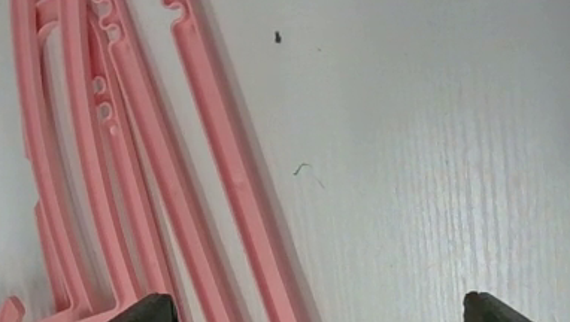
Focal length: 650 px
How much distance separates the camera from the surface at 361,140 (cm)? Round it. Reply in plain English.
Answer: The camera sees the surface at 361,140 at a depth of 29 centimetres.
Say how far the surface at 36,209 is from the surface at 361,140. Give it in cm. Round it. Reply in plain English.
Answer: The distance separating the surface at 36,209 and the surface at 361,140 is roughly 24 centimetres.
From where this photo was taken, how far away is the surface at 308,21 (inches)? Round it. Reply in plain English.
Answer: From the viewpoint of this photo, the surface at 308,21 is 12 inches away.
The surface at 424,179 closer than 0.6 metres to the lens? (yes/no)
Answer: Yes.
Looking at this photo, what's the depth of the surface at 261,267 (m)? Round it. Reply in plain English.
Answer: The surface at 261,267 sits 0.32 metres from the camera.
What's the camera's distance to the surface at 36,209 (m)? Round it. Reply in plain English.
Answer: The camera sees the surface at 36,209 at a depth of 0.43 metres.
